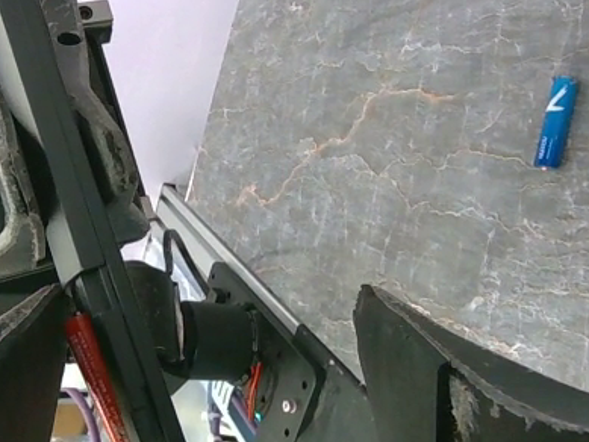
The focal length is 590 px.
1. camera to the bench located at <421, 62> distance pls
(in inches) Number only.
15.0
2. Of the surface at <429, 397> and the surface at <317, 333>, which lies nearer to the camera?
surface at <429, 397>
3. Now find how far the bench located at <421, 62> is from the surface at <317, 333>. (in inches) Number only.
7.7
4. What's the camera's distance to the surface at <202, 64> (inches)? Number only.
27.5
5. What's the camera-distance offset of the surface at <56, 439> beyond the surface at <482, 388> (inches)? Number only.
25.8
